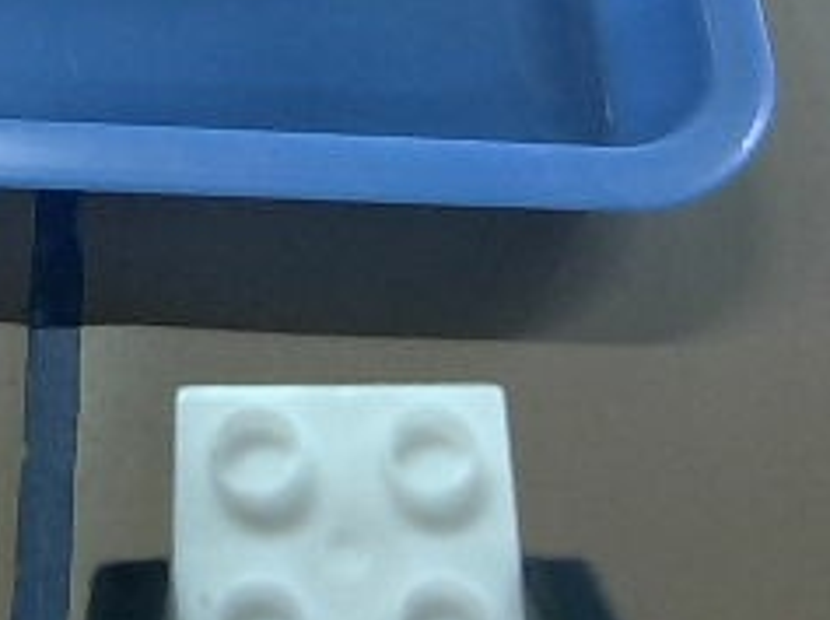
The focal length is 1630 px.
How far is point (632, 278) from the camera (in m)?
0.341
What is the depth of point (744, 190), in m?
0.355
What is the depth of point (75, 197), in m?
0.334
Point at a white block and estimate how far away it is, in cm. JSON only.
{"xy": [344, 534], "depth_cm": 14.9}
